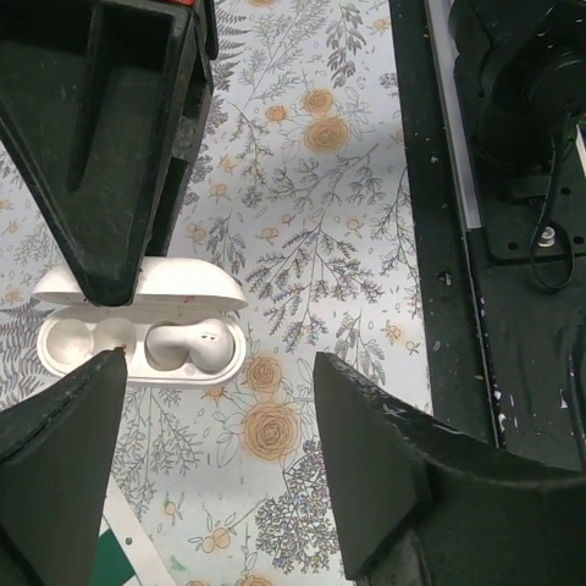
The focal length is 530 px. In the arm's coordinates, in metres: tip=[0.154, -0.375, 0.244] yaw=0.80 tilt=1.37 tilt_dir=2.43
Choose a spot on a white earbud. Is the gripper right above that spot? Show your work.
White earbud: at (202, 341)
Where the gripper would land: (231, 381)
Error right in the image ≈ -0.006 m
Error up in the image ≈ 0.010 m
Image right, in the arm's axes = (cos(yaw), sin(yaw)) = (cos(0.80), sin(0.80)) = (0.697, 0.717)
Image up, in the arm's axes = (-sin(yaw), cos(yaw)) = (-0.717, 0.697)
Move = error right · image right + error up · image up = -0.006 · (0.697, 0.717) + 0.010 · (-0.717, 0.697) = (-0.011, 0.003) m
Goal = tip + move = (0.154, -0.375) + (-0.011, 0.003) = (0.143, -0.372) m
Length of the move = √((-0.011)² + 0.003²) = 0.011 m
Lined up (within 0.02 m)? 0.011 < 0.02, so yes
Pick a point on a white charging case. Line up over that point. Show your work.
White charging case: at (188, 292)
Where the gripper would land: (231, 381)
Error right in the image ≈ -0.005 m
Error up in the image ≈ 0.018 m
Image right, in the arm's axes = (cos(yaw), sin(yaw)) = (cos(0.80), sin(0.80)) = (0.697, 0.717)
Image up, in the arm's axes = (-sin(yaw), cos(yaw)) = (-0.717, 0.697)
Move = error right · image right + error up · image up = -0.005 · (0.697, 0.717) + 0.018 · (-0.717, 0.697) = (-0.016, 0.009) m
Goal = tip + move = (0.154, -0.375) + (-0.016, 0.009) = (0.138, -0.366) m
Length of the move = √((-0.016)² + 0.009²) = 0.018 m
Lined up to begin with (within 0.02 m)? 0.018 < 0.02, so yes
